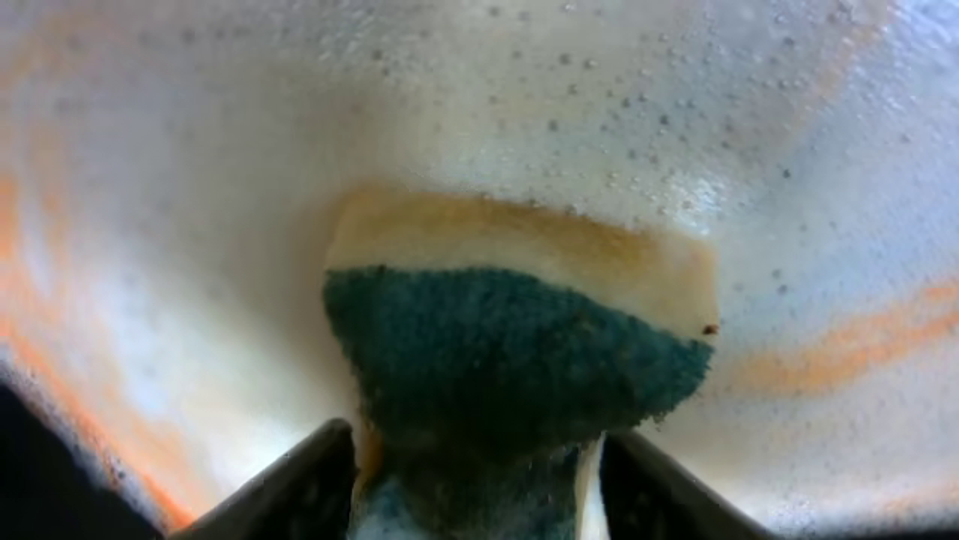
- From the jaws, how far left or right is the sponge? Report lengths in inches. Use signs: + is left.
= -0.3
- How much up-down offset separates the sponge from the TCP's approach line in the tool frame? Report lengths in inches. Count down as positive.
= -1.4
